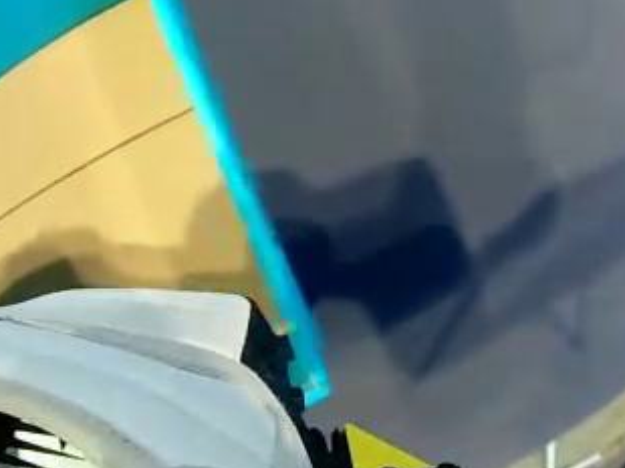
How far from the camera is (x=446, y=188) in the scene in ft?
1.197

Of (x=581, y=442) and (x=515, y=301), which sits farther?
(x=581, y=442)

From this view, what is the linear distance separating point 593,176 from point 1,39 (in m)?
0.599

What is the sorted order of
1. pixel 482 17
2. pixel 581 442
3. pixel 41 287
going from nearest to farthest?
1. pixel 41 287
2. pixel 482 17
3. pixel 581 442

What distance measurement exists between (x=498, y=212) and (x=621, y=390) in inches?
10.97

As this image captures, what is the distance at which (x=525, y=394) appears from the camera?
0.371m

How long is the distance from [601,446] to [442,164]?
60.36 inches

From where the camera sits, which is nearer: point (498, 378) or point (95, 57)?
point (95, 57)

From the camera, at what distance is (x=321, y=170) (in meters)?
0.358

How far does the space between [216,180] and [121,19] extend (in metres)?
0.192

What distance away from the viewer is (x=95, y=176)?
0.342 metres

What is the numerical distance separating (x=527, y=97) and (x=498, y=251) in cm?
15.7

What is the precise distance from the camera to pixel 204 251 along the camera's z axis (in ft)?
1.145

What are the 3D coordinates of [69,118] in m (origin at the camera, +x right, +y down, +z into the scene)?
(-0.224, -0.111, 0.340)

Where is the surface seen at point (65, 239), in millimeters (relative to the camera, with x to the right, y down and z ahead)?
(-223, 1, 340)

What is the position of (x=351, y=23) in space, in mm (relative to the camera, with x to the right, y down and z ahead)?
(36, -195, 360)

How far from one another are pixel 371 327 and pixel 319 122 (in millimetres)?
183

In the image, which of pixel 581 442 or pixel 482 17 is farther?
pixel 581 442

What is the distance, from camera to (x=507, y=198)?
0.369 m

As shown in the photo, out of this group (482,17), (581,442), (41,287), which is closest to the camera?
(41,287)

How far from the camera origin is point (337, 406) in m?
0.359

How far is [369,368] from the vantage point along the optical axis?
0.361 metres

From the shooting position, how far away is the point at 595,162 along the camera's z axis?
14.79 inches
